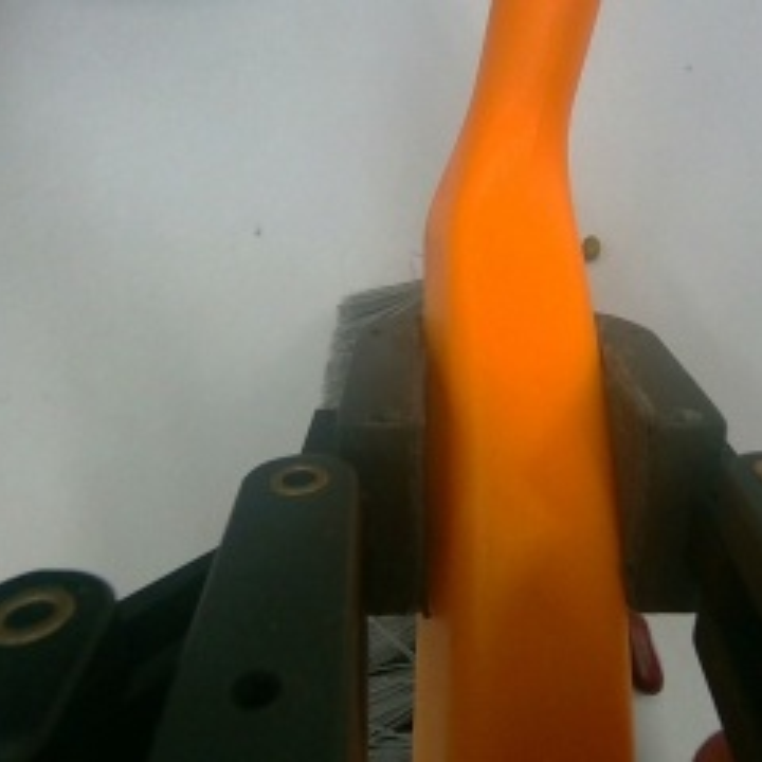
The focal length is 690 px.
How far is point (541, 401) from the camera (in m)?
0.084
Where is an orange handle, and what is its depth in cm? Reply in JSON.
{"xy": [522, 630], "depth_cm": 7.6}
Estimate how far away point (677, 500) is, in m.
0.077
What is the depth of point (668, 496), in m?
0.077
